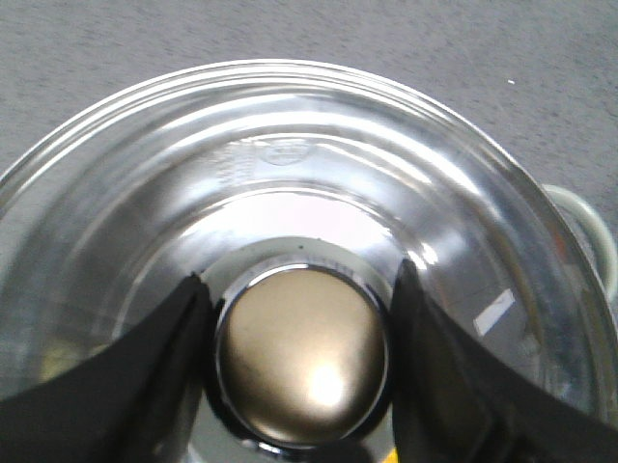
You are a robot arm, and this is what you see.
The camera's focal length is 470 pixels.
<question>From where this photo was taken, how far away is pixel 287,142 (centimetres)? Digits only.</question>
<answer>17.9</answer>
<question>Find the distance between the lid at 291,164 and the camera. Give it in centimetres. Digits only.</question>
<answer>18.4</answer>
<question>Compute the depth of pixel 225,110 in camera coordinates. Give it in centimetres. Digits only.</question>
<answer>17.2</answer>
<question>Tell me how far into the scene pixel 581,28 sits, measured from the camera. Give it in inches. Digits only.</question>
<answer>17.1</answer>
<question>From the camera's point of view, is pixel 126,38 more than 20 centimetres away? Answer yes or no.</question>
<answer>yes</answer>
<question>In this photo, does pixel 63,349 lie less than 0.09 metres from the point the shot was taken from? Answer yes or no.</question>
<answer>no</answer>
